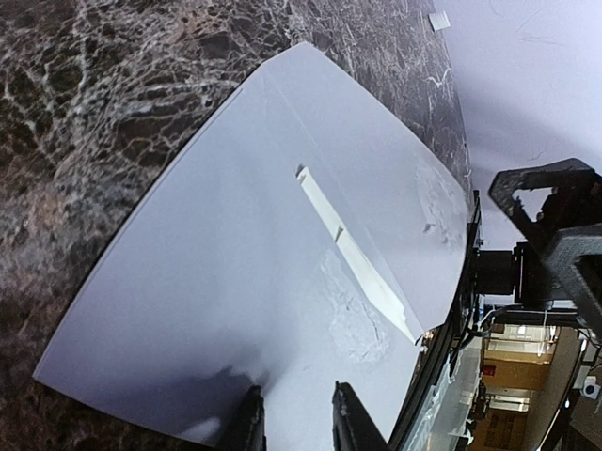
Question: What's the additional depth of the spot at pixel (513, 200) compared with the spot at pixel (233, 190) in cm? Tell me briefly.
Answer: Estimated 5.8 centimeters.

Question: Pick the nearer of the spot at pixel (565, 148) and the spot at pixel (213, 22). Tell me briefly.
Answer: The spot at pixel (213, 22) is the nearer one.

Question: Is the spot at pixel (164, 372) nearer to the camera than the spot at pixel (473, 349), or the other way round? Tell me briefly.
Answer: The spot at pixel (164, 372), I think.

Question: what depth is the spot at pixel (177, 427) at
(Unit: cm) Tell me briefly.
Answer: Estimated at 7.1 centimeters.

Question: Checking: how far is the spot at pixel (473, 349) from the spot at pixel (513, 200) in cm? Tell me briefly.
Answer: Close to 49.5 centimeters.

